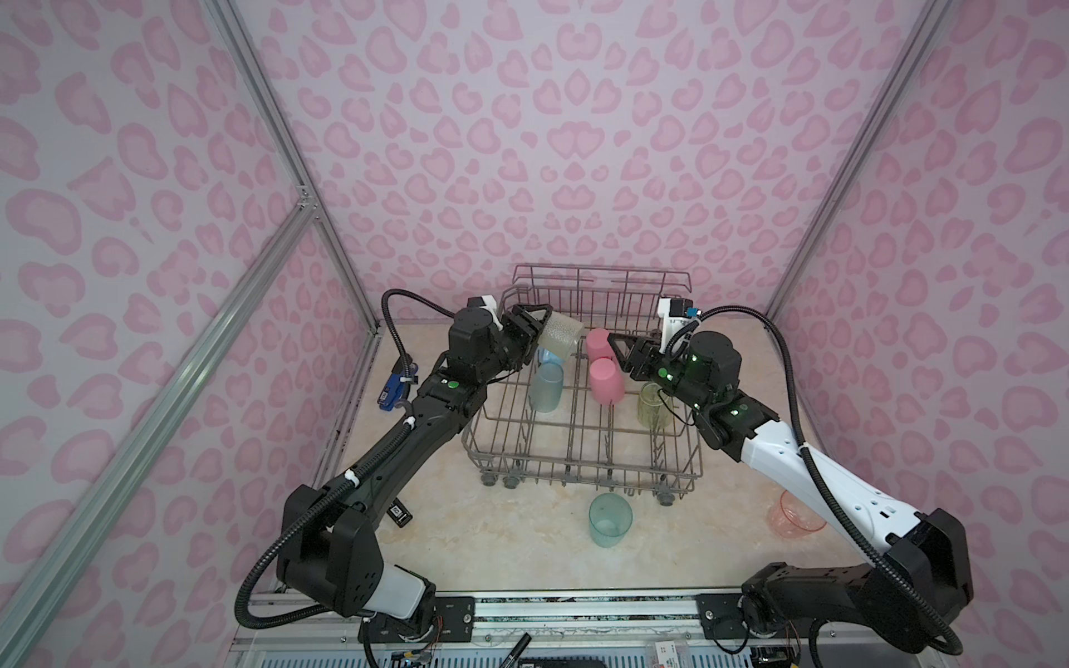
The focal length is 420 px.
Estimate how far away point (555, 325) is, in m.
0.732
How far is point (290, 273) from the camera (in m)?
0.906
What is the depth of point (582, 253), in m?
1.095
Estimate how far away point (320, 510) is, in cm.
41.1
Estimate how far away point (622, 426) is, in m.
1.002
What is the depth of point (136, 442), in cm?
54.2
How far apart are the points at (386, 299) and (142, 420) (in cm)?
35.5
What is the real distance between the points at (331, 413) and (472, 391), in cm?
65.1
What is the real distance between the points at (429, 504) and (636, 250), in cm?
79.2
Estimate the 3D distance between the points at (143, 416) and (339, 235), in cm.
60.7
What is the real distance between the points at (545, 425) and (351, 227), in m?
0.677
